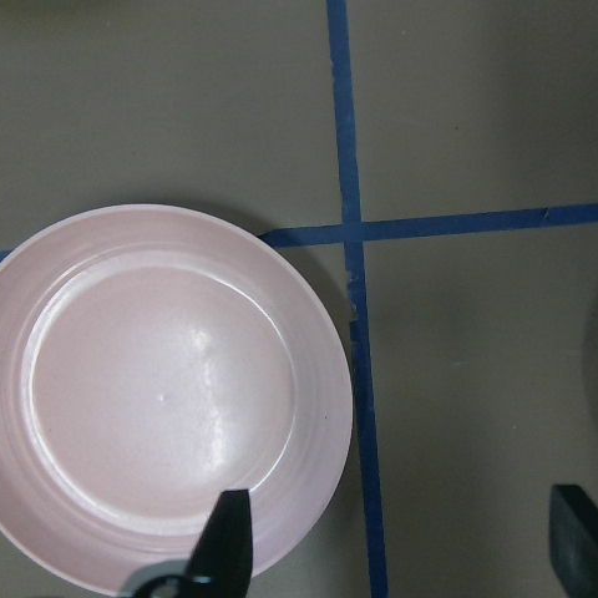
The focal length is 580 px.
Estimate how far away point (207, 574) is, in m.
0.112
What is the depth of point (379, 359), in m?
0.310
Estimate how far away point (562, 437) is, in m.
0.313
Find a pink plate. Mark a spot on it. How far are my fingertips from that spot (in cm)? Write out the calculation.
Where the fingertips would meet: pixel (398, 508), depth: about 16.0 cm
Pink plate: pixel (148, 364), depth: about 30.8 cm
Ahead = object depth - fingertip depth = 30.8 - 16.0 = 14.8 cm
Right of the fingertips: about -12.1 cm
Down from the fingertips: about -2.4 cm
Total distance = sqrt(ahead^2 + right^2 + down^2) = sqrt(14.8^2 + (-12.1)^2 + (-2.4)^2) = 19.3 cm
